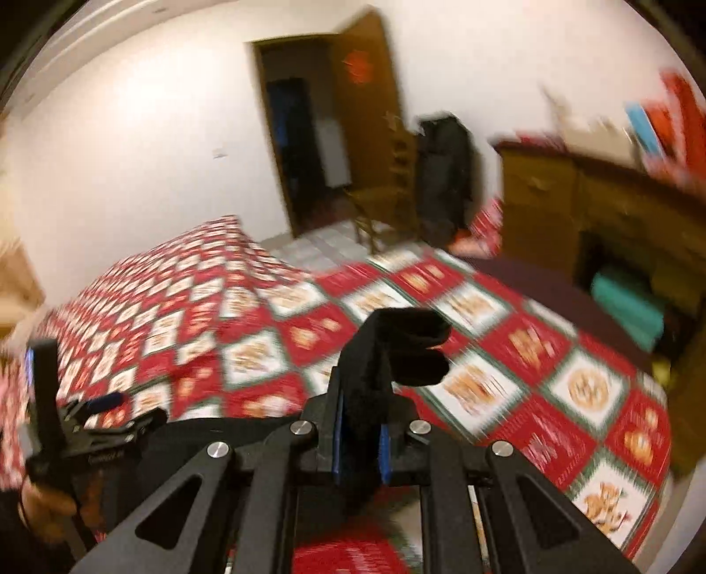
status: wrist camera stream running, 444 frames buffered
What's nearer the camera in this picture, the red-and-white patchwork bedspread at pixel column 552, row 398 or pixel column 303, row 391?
red-and-white patchwork bedspread at pixel column 552, row 398
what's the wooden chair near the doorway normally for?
sitting on
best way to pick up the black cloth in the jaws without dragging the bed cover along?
Pinch a raised fold of the black fabric and lift it straight up before moving sideways.
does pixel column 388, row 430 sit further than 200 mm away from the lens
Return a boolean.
false
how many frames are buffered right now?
There are 444 frames buffered.
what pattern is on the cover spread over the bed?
checkered squares with printed pictures
